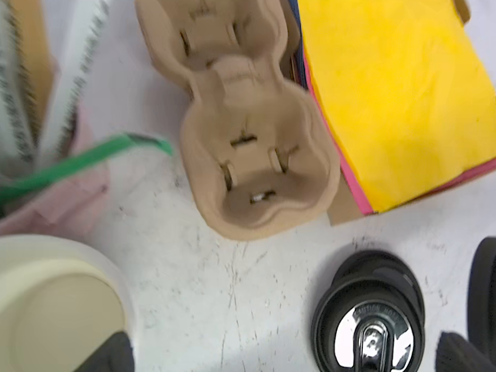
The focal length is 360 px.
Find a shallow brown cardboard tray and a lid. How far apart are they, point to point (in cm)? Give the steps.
Shallow brown cardboard tray: at (344, 212), depth ~ 29.1 cm
Lid: at (370, 315), depth ~ 27.4 cm
Difference across the image ~ 7.2 cm
Depth difference = 29.1 - 27.4 = 1.7 cm
Total distance = sqrt(difference across the image**2 + depth difference**2) = sqrt(7.2**2 + 1.7**2) = 7.4 cm
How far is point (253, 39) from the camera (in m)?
0.31
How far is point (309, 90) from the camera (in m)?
0.30
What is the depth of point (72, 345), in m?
0.22
